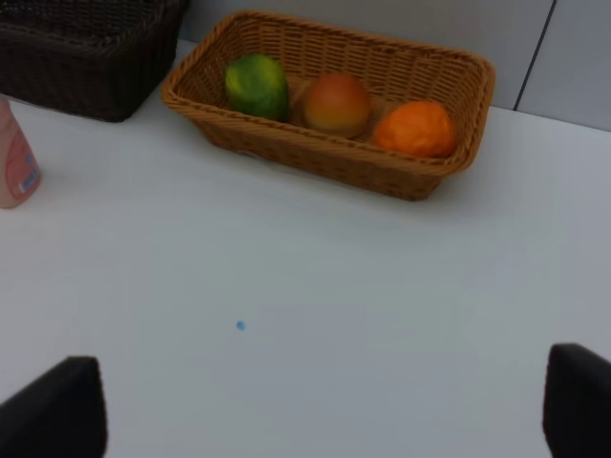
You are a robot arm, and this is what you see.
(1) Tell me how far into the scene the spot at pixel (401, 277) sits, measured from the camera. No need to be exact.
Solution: 0.48 meters
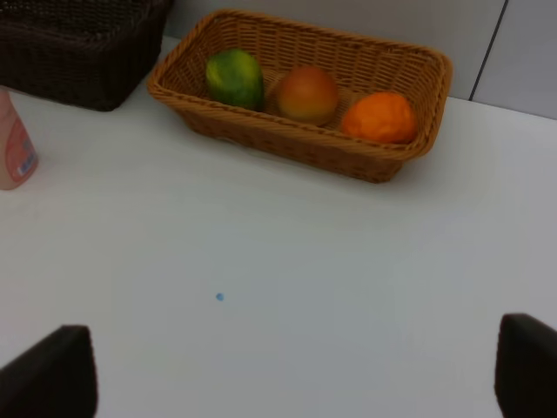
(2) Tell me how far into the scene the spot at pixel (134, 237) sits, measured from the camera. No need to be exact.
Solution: 0.47 meters
